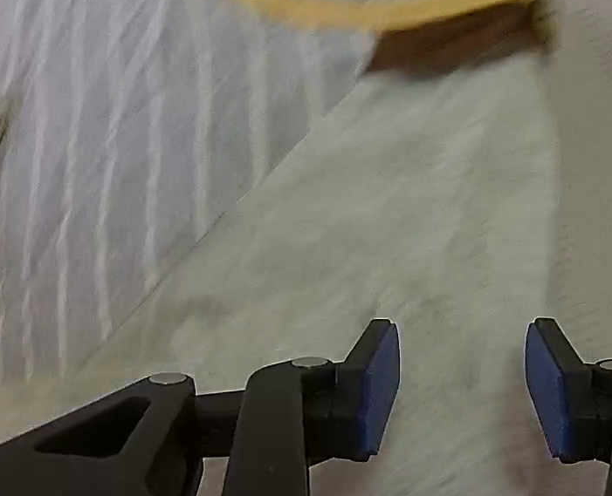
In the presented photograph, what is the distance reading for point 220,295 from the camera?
194 millimetres

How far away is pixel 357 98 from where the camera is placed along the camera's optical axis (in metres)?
0.21

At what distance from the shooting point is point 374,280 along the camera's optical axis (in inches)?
7.32

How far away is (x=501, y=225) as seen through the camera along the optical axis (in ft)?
0.60

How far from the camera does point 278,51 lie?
0.22 m

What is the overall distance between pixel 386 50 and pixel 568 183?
0.07 meters

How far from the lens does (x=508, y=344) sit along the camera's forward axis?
17.2cm

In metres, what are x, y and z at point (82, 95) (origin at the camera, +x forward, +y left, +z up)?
(0.232, 0.086, 0.055)

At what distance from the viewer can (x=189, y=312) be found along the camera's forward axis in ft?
0.64

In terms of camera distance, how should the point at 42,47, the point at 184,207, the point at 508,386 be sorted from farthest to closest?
1. the point at 42,47
2. the point at 184,207
3. the point at 508,386

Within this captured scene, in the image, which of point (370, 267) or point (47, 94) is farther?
point (47, 94)

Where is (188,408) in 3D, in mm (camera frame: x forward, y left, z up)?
(96, 18, -24)

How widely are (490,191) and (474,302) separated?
35mm

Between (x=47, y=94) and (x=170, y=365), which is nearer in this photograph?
(x=170, y=365)

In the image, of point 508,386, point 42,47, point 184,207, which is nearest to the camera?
point 508,386

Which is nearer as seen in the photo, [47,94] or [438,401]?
[438,401]

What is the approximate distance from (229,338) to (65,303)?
6.0 cm

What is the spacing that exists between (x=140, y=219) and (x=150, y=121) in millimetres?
36

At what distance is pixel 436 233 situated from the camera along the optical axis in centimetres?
18.7

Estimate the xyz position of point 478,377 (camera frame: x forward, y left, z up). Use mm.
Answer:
(171, -46, -36)

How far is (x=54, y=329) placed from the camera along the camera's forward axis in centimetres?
20.3

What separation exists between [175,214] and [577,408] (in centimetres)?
14.3
